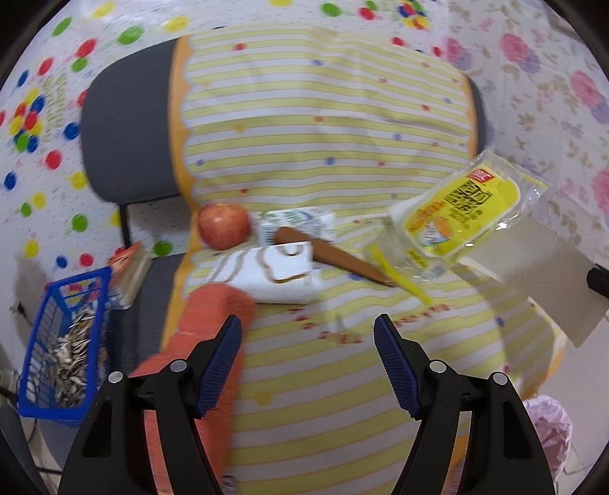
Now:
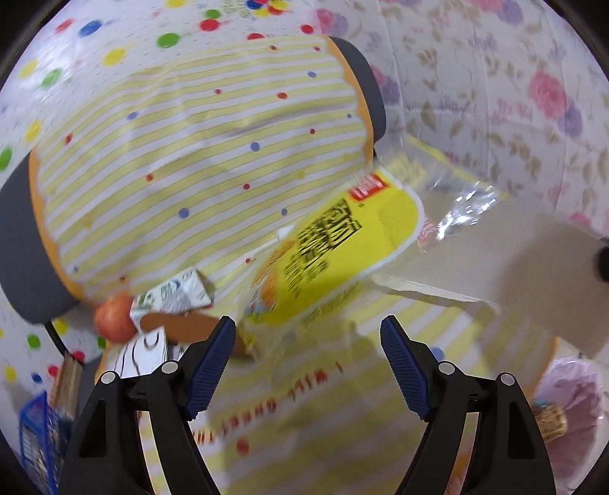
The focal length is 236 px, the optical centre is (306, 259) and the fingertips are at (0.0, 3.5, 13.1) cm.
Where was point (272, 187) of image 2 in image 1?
[395, 173]
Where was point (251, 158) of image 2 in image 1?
[392, 144]
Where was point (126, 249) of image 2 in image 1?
[269, 167]
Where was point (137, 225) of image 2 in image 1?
[291, 151]
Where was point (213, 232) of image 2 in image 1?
[342, 187]
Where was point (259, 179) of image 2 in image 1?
[391, 163]
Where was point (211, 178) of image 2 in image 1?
[361, 144]
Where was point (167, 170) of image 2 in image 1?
[334, 121]
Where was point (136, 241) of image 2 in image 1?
[282, 164]
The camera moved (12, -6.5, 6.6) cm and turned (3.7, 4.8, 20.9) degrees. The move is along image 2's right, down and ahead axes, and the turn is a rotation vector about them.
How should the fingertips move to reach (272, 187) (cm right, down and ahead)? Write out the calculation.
In image 1: (395, 173)
Lens distortion: too large to triangulate
Depth: about 34.0 cm
Right of the camera: about -5.1 cm
Down from the camera: about -10.7 cm
From the fingertips = (right, down, depth) - fingertips = (-5.1, -10.7, 34.0) - (0.0, 3.5, 13.1) = (-5.1, -14.2, 20.9) cm
Would the fingertips close on that exact spot? no
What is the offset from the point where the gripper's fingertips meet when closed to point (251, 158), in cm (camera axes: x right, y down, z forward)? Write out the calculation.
In image 1: (392, 144)
Lens distortion: too large to triangulate
Depth: about 30.4 cm
Right of the camera: about -7.7 cm
Down from the camera: about -14.2 cm
From the fingertips = (right, down, depth) - fingertips = (-7.7, -14.2, 30.4) - (0.0, 3.5, 13.1) = (-7.7, -17.7, 17.3) cm
Would the fingertips close on that exact spot? no
